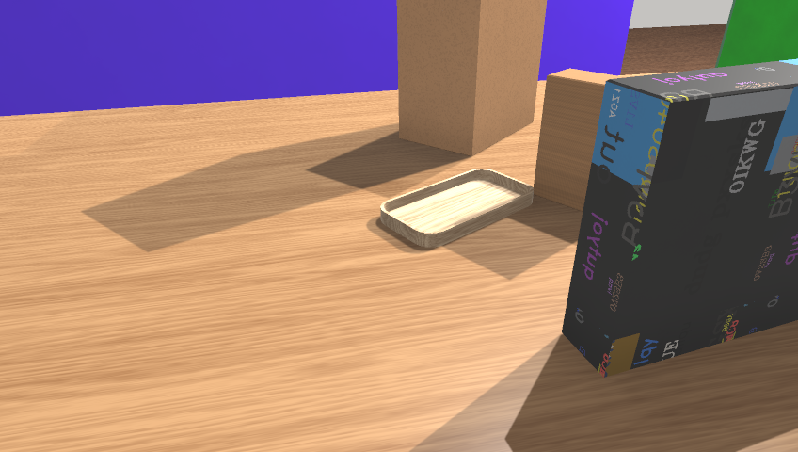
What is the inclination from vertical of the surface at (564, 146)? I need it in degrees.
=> 0 degrees
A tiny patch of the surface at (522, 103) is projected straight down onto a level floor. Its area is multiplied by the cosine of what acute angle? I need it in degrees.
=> 90 degrees
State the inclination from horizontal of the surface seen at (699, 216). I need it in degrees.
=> 90 degrees
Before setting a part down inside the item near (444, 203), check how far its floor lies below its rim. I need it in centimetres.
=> 0.8 cm
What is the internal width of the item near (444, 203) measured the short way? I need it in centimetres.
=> 5.4 cm
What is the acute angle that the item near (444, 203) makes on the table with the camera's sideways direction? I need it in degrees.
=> 38 degrees
